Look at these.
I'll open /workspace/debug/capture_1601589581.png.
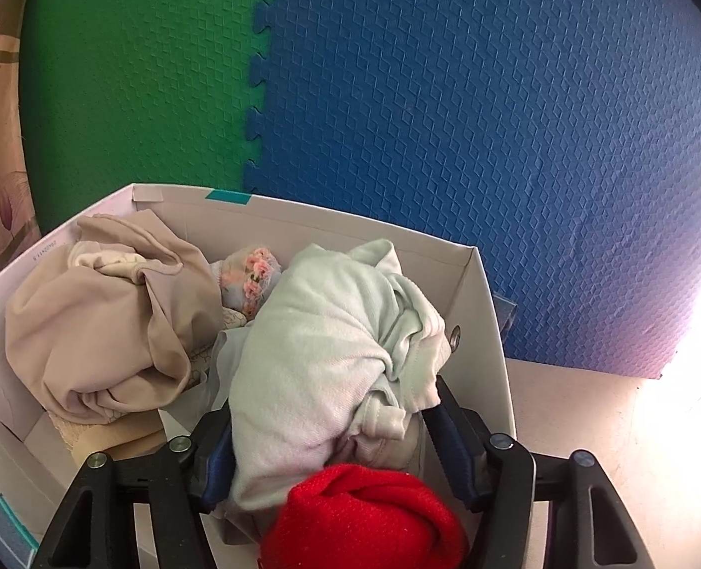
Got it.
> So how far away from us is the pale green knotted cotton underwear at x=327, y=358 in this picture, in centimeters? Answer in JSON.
{"estimate_cm": 8.1}
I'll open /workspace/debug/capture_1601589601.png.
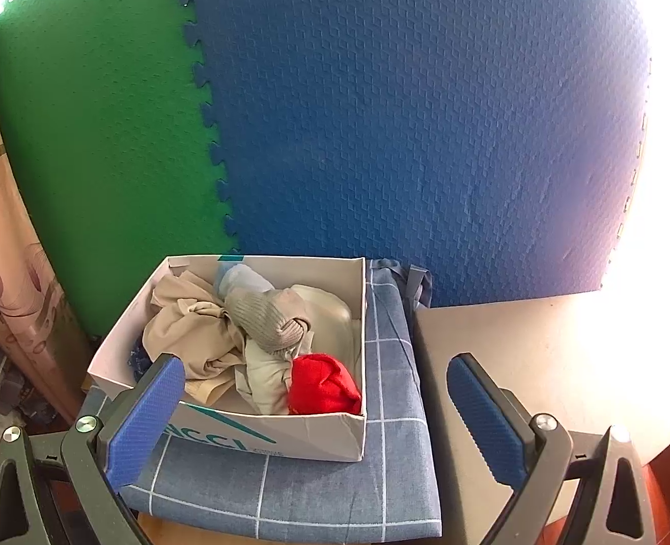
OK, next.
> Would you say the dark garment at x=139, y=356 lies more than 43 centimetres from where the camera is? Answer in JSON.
{"estimate": false}
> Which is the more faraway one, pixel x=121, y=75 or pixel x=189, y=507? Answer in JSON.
{"estimate": "pixel x=121, y=75"}
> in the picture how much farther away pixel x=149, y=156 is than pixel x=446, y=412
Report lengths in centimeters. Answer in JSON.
{"estimate_cm": 11.6}
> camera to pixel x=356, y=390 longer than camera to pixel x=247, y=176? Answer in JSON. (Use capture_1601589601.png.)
{"estimate": false}
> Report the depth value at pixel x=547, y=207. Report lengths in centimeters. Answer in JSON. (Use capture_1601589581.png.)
{"estimate_cm": 34.6}
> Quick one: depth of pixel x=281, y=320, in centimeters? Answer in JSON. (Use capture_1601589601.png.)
{"estimate_cm": 27.4}
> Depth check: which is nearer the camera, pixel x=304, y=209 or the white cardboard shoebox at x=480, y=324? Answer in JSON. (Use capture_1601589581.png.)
{"estimate": "white cardboard shoebox at x=480, y=324"}
